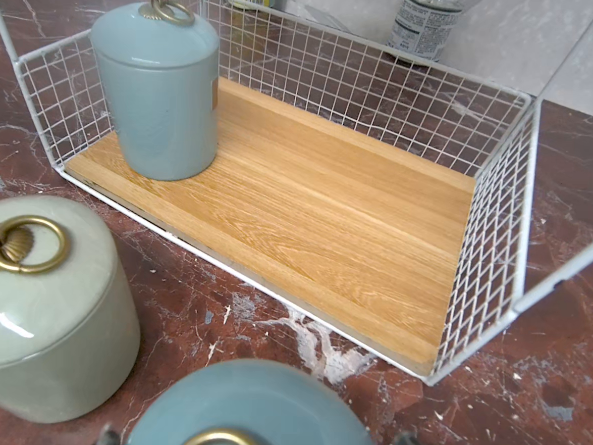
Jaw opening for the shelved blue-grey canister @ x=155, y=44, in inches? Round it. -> Best guess: 3 in.
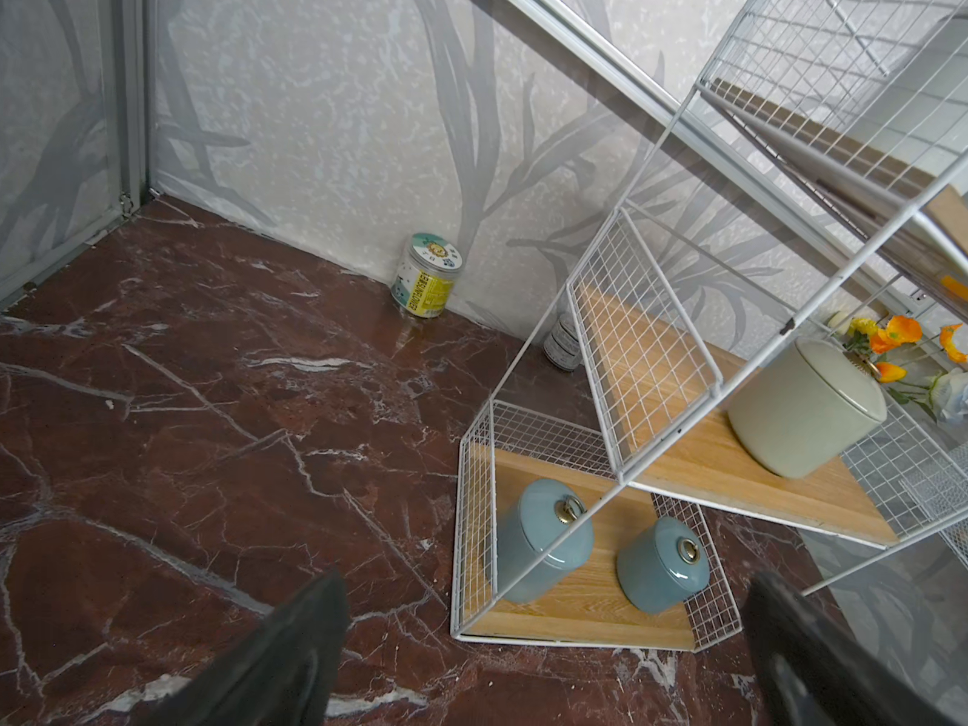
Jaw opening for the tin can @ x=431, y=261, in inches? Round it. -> Best guess: 3 in.
